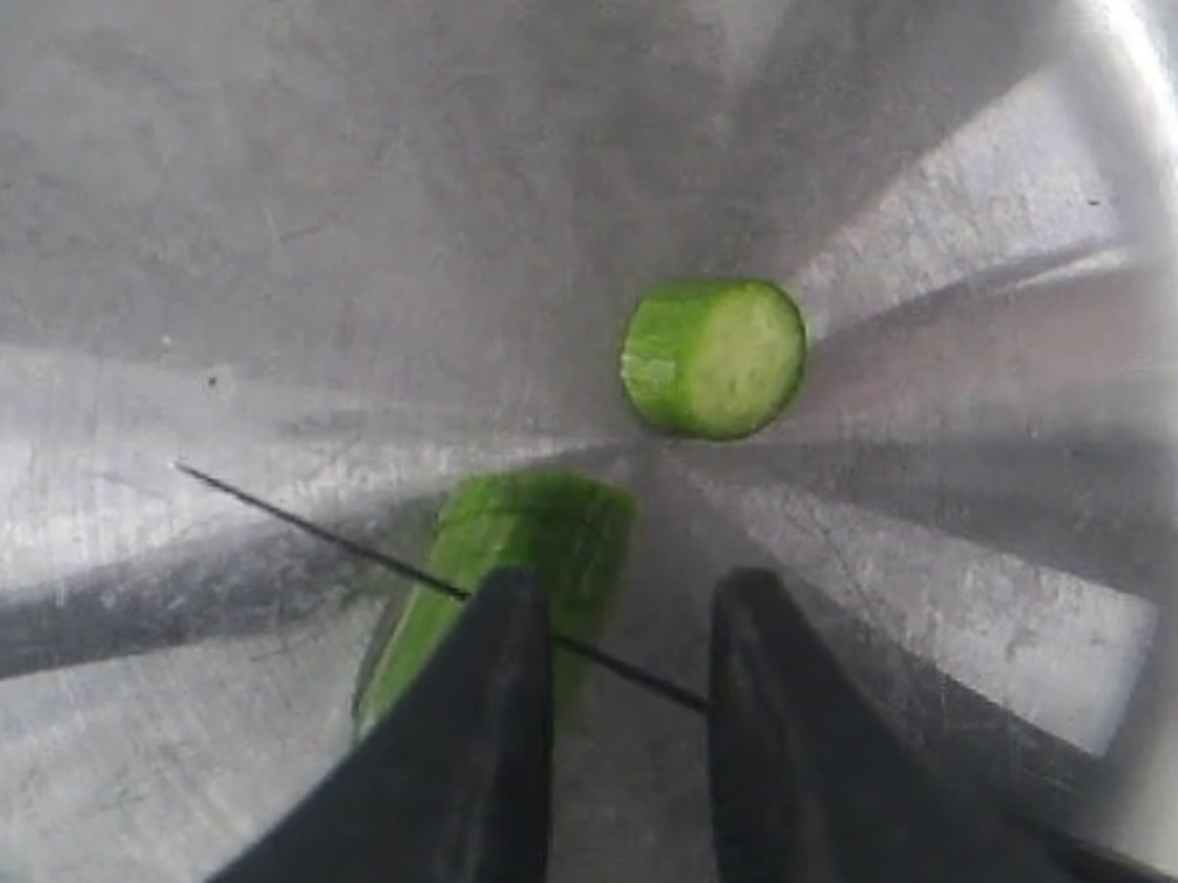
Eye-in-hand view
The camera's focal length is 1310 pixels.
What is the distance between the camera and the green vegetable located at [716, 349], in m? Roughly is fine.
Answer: About 0.18 m
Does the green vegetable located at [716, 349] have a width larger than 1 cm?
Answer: Yep
